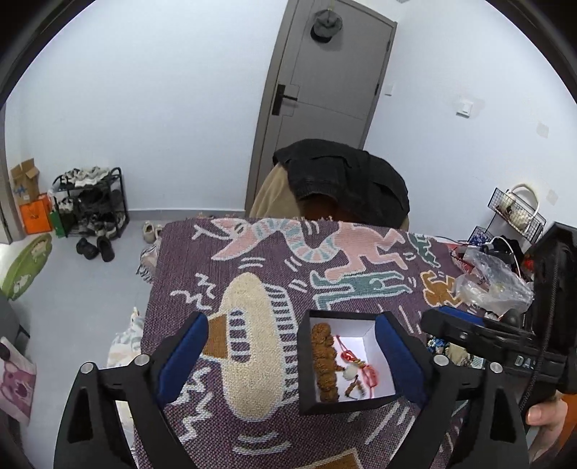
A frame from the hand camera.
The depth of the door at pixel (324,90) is 128.3 cm.
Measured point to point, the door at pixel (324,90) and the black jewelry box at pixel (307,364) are 168.3 cm apart.
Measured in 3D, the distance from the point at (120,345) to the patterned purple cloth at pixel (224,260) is 37.4 cm.
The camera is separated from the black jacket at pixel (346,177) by 64.8 cm.
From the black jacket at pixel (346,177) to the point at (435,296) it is 43.2 cm.
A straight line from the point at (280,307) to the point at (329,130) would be 159.3 cm long.
